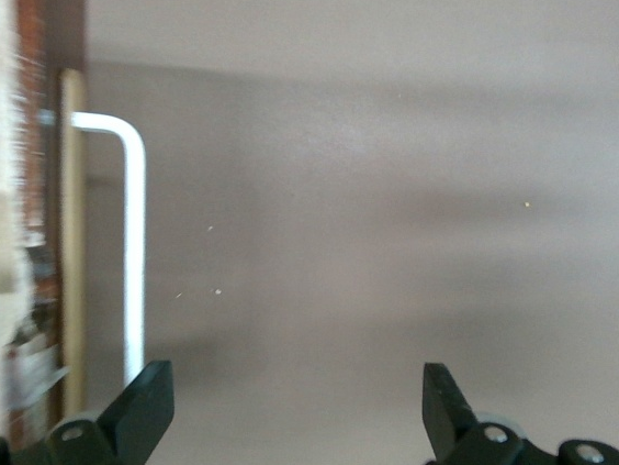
Q1. Work out which of the point at column 150, row 279 and the point at column 618, row 179 is closer to the camera.
[A] the point at column 150, row 279
[B] the point at column 618, row 179
A1. A

Q2. please estimate depth for the point at column 481, row 195
[A] 42 centimetres
[B] 23 centimetres
A2. A

Q3. Between the point at column 171, row 24 and the point at column 439, row 59, how far is it?
[A] 35 centimetres
[B] 24 centimetres
A3. B

Q4. the point at column 69, row 68 or the point at column 319, row 296 nearer to camera
[A] the point at column 319, row 296
[B] the point at column 69, row 68
A4. B

Q5. Estimate the true distance between the point at column 481, row 195 and the point at column 150, row 279.
[A] 54 centimetres
[B] 32 centimetres
[C] 92 centimetres
A5. B

Q6. i need the depth for the point at column 171, row 24
[A] 24 centimetres
[B] 35 centimetres
A6. B

Q7. I'd like the distance from the camera to the point at column 439, row 59.
[A] 40 centimetres
[B] 115 centimetres
[C] 68 centimetres
[D] 23 centimetres
A7. A

